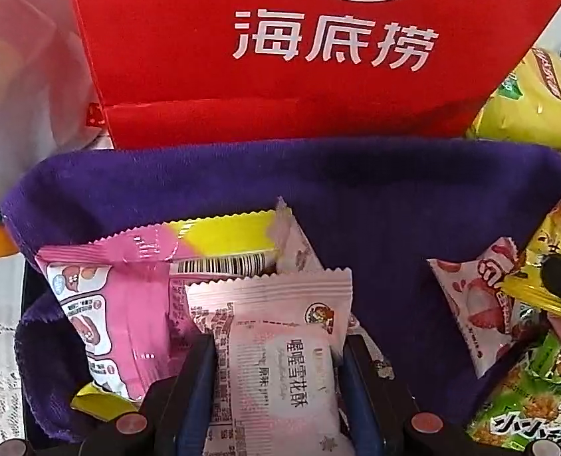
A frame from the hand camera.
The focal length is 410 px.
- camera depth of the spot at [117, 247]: 6 inches
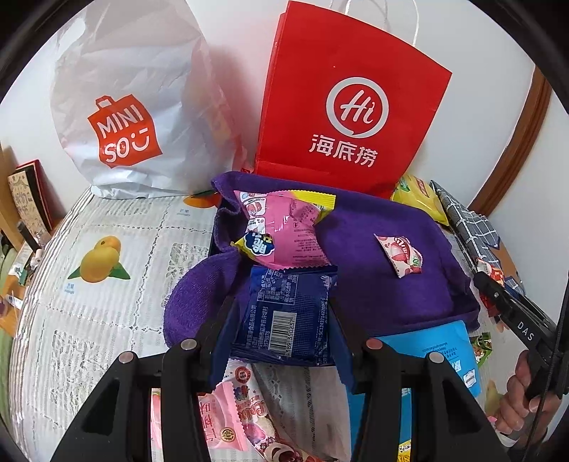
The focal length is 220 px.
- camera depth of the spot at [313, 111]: 9 inches
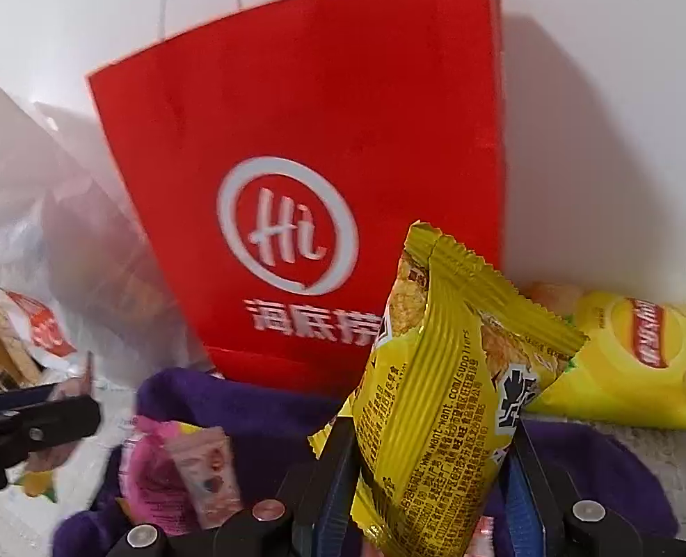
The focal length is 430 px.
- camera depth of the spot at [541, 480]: 3 inches
